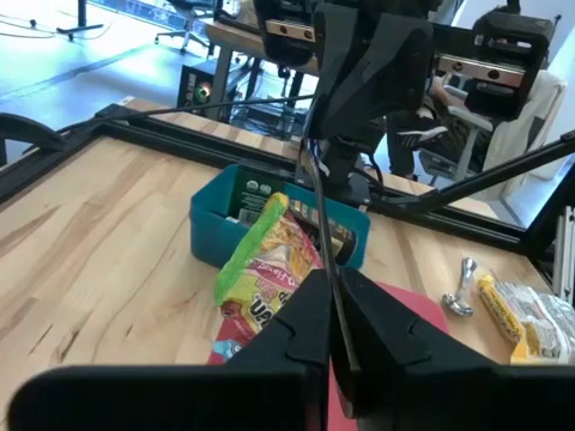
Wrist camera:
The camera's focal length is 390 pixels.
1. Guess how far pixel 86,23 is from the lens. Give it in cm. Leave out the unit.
388.6
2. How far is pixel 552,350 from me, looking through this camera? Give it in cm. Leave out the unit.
41.0
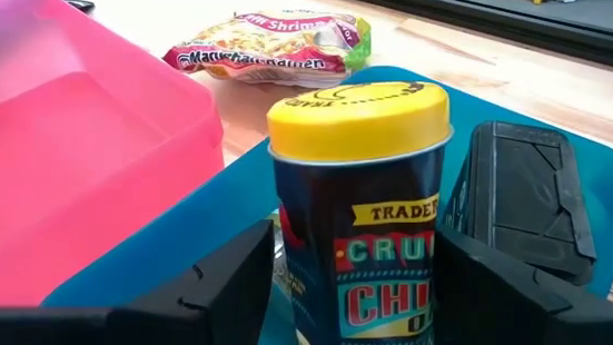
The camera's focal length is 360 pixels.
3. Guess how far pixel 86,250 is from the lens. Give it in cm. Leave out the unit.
15.5
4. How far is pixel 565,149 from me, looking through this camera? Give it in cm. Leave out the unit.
11.7
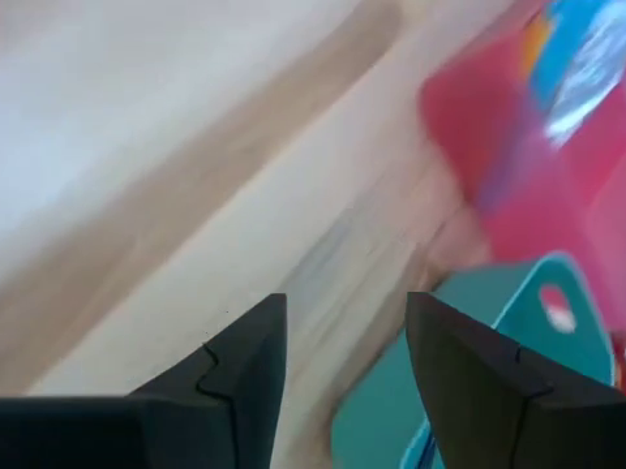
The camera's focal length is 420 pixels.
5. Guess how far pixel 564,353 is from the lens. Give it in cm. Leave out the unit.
24.3
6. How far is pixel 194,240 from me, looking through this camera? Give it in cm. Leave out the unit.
17.4
